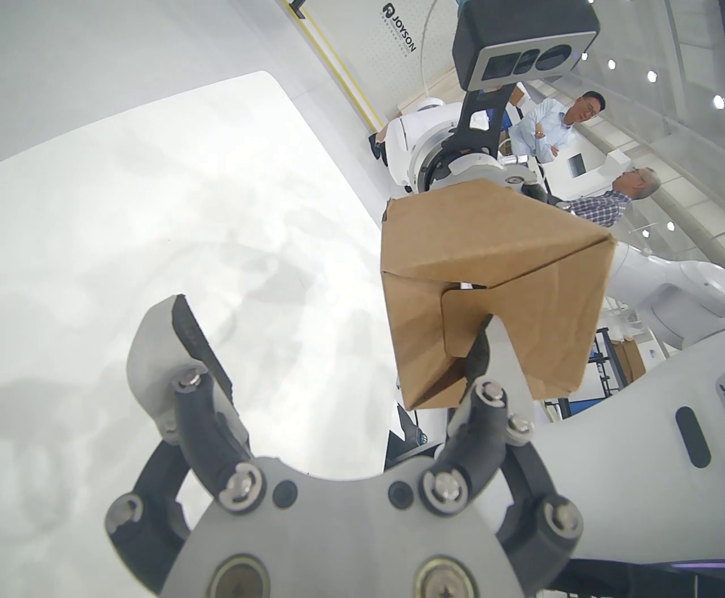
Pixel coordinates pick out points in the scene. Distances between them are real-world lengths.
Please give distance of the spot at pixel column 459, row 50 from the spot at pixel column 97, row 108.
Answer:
~1.220 m
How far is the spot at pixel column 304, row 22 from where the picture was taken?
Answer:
Estimated at 2.155 m.
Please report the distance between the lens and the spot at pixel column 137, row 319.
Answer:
It's roughly 0.245 m from the lens.
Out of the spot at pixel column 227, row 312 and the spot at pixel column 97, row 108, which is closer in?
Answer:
The spot at pixel column 227, row 312 is closer to the camera.
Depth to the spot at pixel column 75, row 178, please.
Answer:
Maybe 0.232 m.
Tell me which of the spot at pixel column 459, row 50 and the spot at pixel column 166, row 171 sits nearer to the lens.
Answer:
The spot at pixel column 459, row 50 sits closer.
